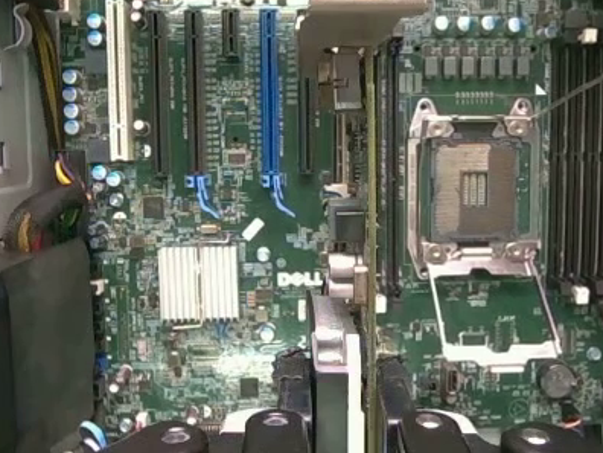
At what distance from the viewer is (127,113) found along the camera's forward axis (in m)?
0.322

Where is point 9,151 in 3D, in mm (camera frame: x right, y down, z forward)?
(-140, -36, 285)

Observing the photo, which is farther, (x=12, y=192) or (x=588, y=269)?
(x=588, y=269)

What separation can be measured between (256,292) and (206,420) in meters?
0.082

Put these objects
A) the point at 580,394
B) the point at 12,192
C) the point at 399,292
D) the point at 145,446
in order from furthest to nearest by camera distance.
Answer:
the point at 580,394
the point at 399,292
the point at 12,192
the point at 145,446

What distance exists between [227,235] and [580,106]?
21.4 centimetres

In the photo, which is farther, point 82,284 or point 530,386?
point 530,386

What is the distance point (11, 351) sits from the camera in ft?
0.757

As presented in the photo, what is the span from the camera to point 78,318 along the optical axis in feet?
1.001

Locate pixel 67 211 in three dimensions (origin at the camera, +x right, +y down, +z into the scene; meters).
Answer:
(-0.117, -0.008, 0.300)

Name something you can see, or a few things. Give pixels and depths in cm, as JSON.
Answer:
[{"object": "CPU socket", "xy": [475, 188], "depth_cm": 34.2}]

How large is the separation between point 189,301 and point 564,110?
0.238 m

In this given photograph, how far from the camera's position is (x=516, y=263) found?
34.1 centimetres

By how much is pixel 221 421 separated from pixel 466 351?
5.82 inches

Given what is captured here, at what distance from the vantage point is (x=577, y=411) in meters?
0.360

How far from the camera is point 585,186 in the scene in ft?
1.117

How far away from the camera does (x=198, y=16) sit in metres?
0.323

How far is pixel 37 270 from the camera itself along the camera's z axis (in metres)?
0.256
